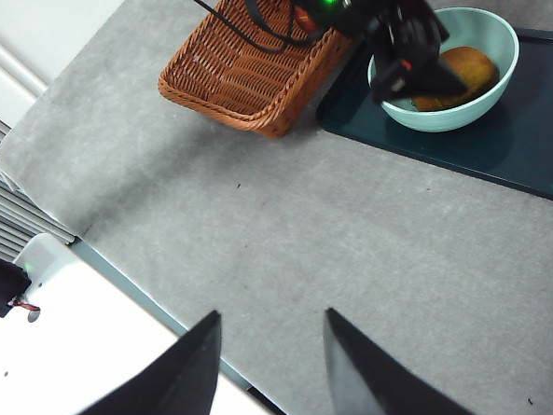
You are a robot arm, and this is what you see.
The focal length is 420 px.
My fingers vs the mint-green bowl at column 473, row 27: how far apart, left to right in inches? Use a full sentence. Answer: The left-right offset of the mint-green bowl at column 473, row 27 with respect to the end effector is 7.0 in right.
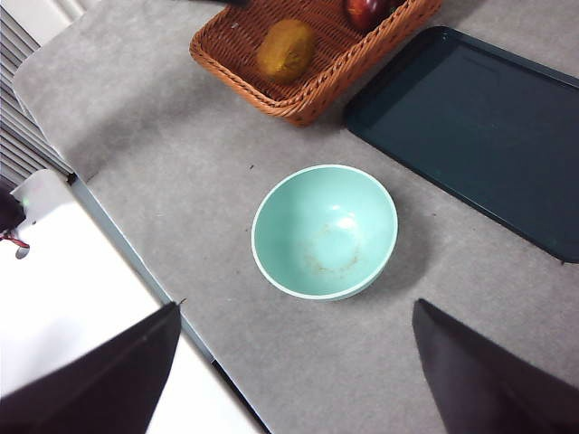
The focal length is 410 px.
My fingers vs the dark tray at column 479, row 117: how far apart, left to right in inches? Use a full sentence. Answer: The left-right offset of the dark tray at column 479, row 117 with respect to the end effector is 6.9 in right.
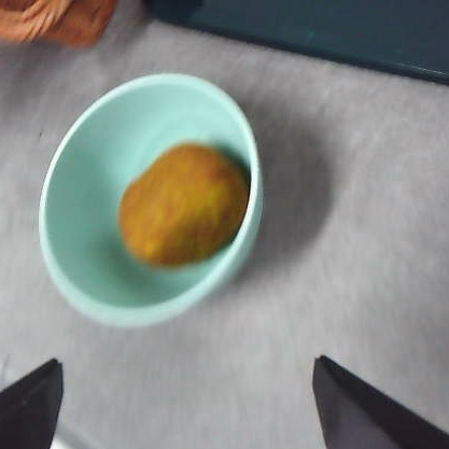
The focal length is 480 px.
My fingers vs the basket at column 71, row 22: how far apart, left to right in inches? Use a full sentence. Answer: The left-right offset of the basket at column 71, row 22 with respect to the end effector is 2.8 in left.
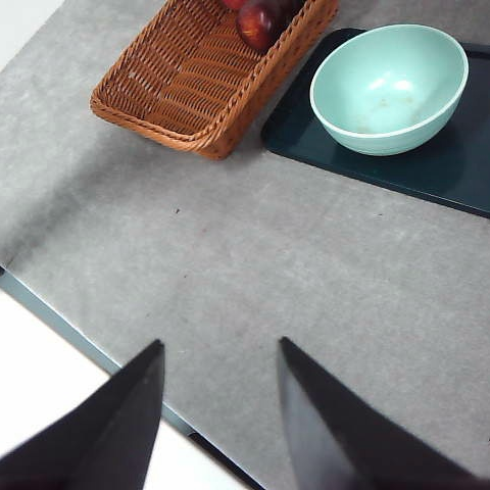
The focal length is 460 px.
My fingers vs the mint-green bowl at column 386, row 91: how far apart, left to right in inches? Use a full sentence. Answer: The left-right offset of the mint-green bowl at column 386, row 91 with respect to the end effector is 6.0 in right.
